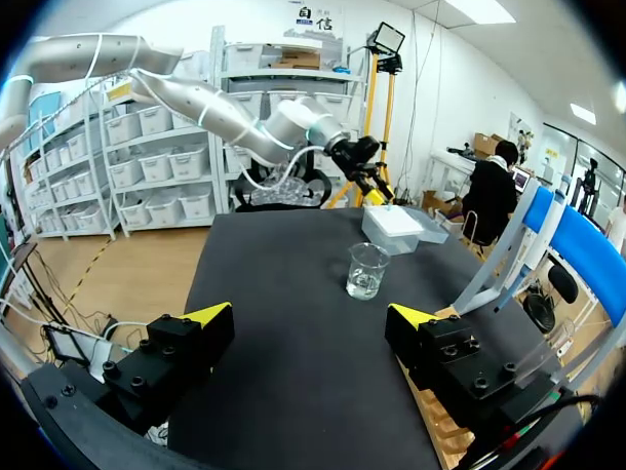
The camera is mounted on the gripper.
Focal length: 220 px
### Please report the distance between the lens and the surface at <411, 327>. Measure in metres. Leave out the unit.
0.09

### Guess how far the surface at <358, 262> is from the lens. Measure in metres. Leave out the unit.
0.33

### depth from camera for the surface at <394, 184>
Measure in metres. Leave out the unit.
2.49

